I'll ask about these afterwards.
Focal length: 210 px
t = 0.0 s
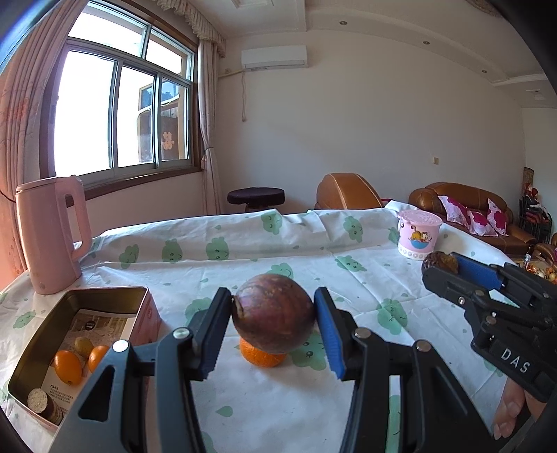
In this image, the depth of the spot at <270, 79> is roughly 204 centimetres.
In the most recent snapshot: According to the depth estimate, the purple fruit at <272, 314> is 10 centimetres from the camera.
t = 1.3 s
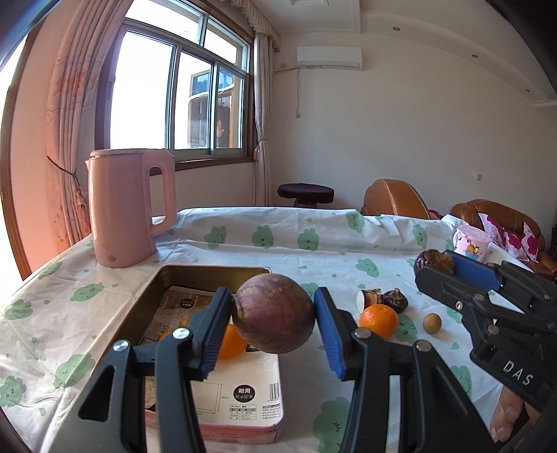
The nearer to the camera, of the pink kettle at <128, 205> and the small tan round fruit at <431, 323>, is the small tan round fruit.
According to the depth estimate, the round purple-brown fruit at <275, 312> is 10 centimetres from the camera.
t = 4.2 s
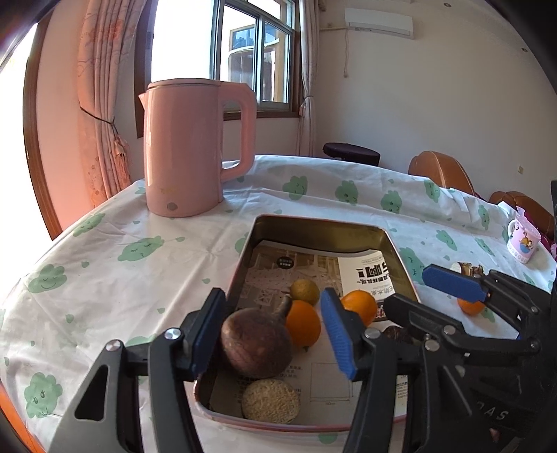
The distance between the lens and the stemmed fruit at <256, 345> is 10 centimetres.
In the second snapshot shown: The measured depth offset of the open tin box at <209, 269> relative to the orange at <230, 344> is 9 centimetres.
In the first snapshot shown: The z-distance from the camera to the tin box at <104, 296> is 21 centimetres.
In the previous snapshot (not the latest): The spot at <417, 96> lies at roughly 166 centimetres from the camera.
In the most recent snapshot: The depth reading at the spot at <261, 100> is 155 centimetres.
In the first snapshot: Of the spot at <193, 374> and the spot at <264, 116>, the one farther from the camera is the spot at <264, 116>.
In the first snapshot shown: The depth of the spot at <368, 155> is 222 centimetres.
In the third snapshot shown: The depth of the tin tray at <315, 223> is 23 centimetres.
